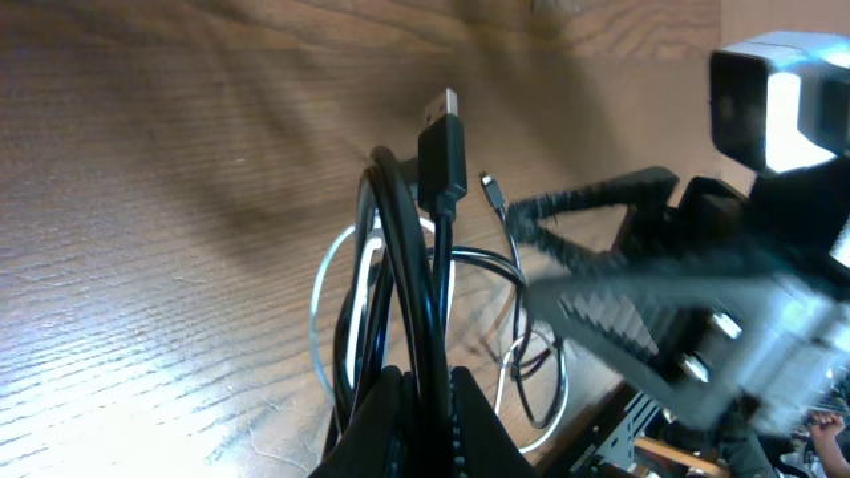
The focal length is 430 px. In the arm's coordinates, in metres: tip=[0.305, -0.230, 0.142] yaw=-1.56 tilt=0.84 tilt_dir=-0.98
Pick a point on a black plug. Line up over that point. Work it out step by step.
Black plug: at (441, 178)
Where the gripper would land: (208, 298)
Offset right in the image ≈ 0.012 m
Offset up in the image ≈ 0.049 m
Image right, in the arm's axes = (cos(yaw), sin(yaw)) = (cos(-1.56), sin(-1.56)) = (0.011, -1.000)
Image up, in the arm's axes = (-sin(yaw), cos(yaw)) = (1.000, 0.011)
Move = offset right × image right + offset up × image up = 0.012 × (0.011, -1.000) + 0.049 × (1.000, 0.011) = (0.049, -0.011) m
Goal = tip + move = (0.305, -0.230) + (0.049, -0.011) = (0.354, -0.241) m
Distance to move = √(0.049² + (-0.011)²) = 0.050 m
Lined up before moving (within 0.02 m)? 0.050 ≥ 0.02, so no
